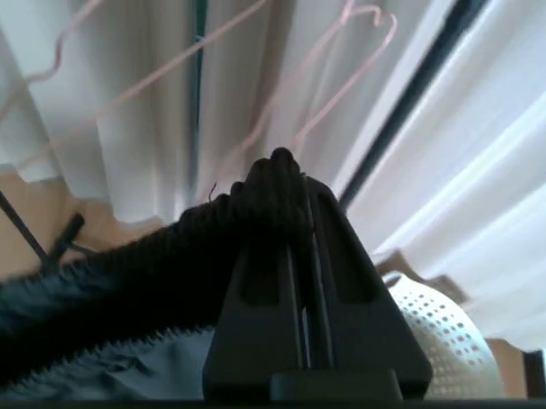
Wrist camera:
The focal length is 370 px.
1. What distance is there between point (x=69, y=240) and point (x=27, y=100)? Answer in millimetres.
483 millimetres
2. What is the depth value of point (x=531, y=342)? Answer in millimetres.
1313 millimetres
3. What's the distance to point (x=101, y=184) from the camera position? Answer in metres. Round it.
1.29 metres
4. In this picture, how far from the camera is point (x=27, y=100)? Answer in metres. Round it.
1.05 metres
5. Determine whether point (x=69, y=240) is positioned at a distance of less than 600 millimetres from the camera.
No
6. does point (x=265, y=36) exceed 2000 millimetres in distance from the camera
No
